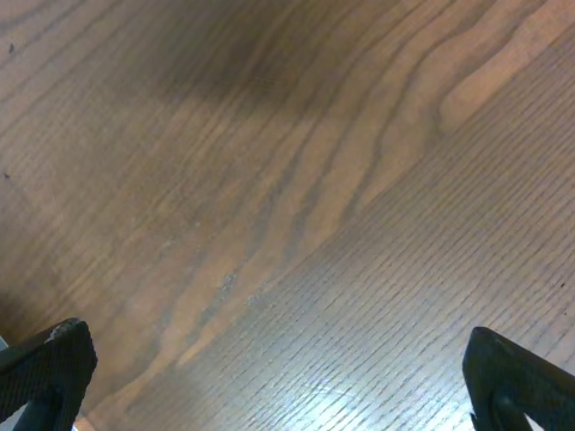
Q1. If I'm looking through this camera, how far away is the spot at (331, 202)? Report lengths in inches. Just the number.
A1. 9.4

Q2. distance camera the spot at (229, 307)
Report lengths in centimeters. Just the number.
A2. 24.6

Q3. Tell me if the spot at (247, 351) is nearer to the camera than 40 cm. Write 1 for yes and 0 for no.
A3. 1

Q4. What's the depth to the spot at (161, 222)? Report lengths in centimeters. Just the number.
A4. 24.9

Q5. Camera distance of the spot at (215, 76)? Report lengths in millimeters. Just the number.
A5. 243

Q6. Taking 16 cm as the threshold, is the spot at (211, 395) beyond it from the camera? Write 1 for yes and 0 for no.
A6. 1

